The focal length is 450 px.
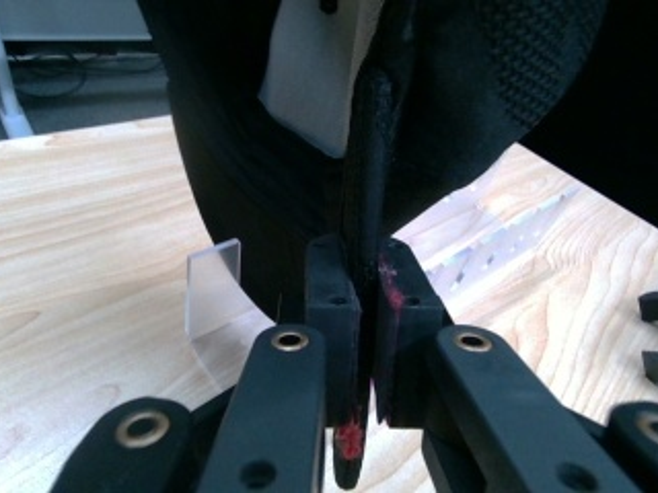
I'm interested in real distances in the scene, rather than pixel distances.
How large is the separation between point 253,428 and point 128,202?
299 mm

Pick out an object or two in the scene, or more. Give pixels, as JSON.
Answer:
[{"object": "white label", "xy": [317, 62]}, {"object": "fabric", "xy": [266, 163]}]

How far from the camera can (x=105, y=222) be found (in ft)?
0.968

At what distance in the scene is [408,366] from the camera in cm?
8.0

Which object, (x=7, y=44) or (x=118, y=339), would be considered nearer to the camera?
(x=118, y=339)

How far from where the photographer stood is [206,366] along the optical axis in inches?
9.32

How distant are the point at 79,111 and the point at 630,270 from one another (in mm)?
1625

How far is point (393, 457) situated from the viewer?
227 mm

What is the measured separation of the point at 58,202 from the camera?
29.8 cm

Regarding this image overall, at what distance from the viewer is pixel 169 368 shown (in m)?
0.231

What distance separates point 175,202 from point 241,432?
29.8cm

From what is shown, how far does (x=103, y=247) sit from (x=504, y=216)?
1.111ft

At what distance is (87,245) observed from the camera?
27.7 centimetres

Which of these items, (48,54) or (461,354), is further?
(48,54)

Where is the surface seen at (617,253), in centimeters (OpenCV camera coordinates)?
(26.5, 0.7, 41.8)

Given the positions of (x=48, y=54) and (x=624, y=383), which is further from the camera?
(x=48, y=54)

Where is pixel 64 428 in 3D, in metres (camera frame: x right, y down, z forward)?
(-0.121, 0.083, 0.198)

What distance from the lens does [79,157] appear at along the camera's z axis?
33.7cm
